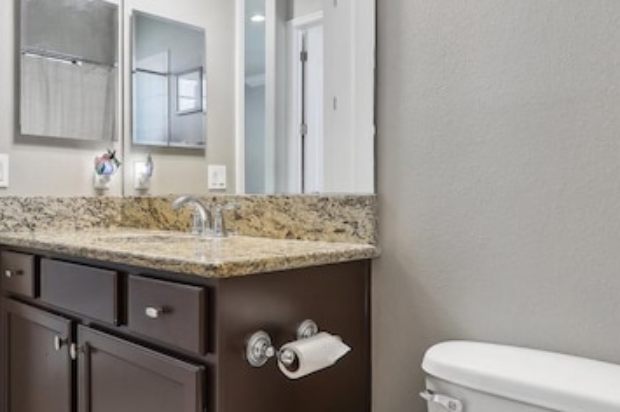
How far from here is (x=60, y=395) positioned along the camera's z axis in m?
1.39

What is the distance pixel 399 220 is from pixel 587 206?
0.39 m

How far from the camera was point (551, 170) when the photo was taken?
1187 mm

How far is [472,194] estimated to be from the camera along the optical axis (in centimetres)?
128

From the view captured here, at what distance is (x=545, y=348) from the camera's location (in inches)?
47.1

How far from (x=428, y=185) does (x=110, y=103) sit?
4.21 ft

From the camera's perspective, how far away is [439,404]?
3.66 feet

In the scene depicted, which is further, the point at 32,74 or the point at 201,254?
the point at 32,74

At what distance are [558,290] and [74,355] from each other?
44.3 inches

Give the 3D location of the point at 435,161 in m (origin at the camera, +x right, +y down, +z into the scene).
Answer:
(0.28, -0.10, 1.33)

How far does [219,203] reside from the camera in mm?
1777

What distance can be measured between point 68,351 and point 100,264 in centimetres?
28

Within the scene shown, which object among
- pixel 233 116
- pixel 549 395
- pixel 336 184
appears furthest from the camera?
pixel 233 116

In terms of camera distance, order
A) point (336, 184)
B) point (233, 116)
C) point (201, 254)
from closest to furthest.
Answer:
1. point (201, 254)
2. point (336, 184)
3. point (233, 116)

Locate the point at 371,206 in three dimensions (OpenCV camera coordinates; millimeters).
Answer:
(144, 2, 1415)

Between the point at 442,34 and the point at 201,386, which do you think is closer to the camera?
the point at 201,386

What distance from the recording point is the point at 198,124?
6.32 ft

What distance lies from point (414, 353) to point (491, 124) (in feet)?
1.82

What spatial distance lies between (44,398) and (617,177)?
1480 millimetres

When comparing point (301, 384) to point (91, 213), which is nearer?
point (301, 384)

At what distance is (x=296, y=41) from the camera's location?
1598mm

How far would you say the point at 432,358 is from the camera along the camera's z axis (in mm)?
1131

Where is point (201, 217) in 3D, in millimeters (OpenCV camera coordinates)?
(-350, 36, 1701)
